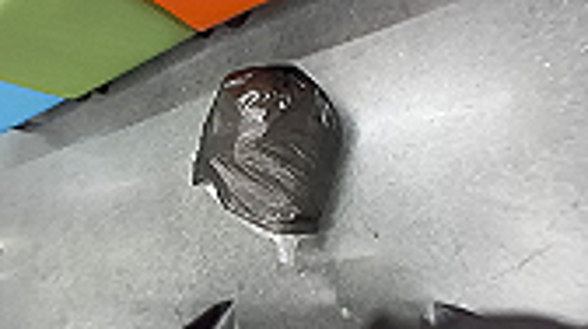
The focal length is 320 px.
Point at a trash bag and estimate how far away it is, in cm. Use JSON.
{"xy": [271, 152], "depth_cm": 58.4}
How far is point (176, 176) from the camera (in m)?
0.956
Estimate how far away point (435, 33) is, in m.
0.647
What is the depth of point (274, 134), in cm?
57.8
